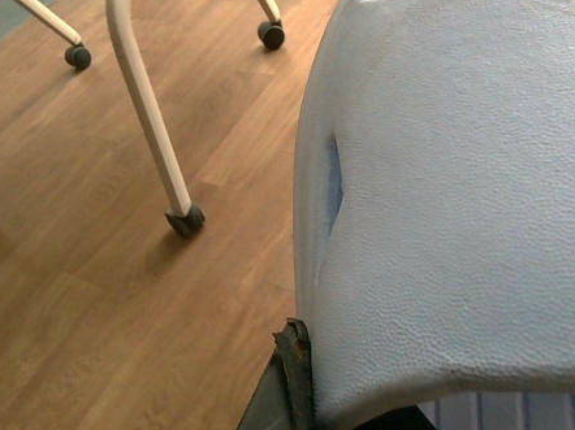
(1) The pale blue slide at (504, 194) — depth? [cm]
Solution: Approx. 6.4 centimetres
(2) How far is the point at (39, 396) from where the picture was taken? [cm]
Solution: Approx. 64.6 centimetres
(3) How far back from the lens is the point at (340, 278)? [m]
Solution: Approx. 0.075 metres
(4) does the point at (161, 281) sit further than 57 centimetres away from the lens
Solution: Yep
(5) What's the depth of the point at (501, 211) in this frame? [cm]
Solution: Approx. 6.4 centimetres
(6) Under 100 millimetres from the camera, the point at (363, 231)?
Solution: Yep
